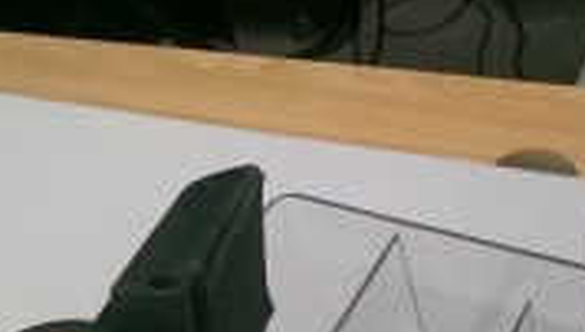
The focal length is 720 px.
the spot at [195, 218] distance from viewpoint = 9.2 cm
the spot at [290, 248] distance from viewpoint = 23.8 cm
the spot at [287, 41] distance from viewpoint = 173.5 cm
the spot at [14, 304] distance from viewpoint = 38.3 cm
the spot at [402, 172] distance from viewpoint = 37.5 cm
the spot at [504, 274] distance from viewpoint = 19.7 cm
